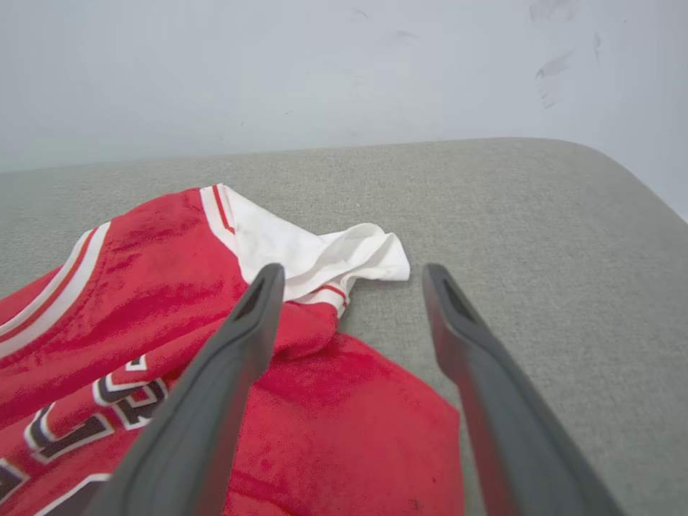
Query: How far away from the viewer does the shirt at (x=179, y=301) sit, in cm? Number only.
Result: 19.8
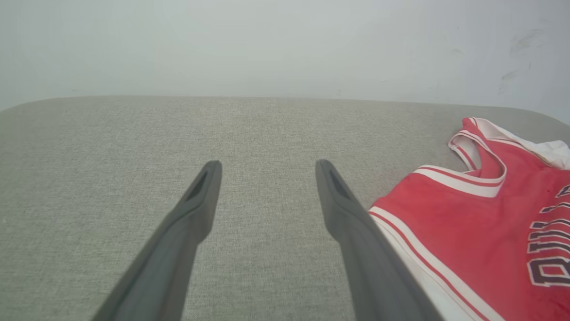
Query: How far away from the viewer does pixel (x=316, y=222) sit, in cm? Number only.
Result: 21.6
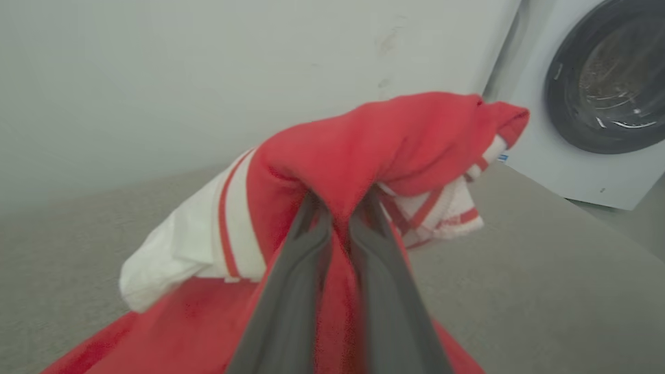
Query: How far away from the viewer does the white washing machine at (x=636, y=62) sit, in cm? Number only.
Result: 77.8
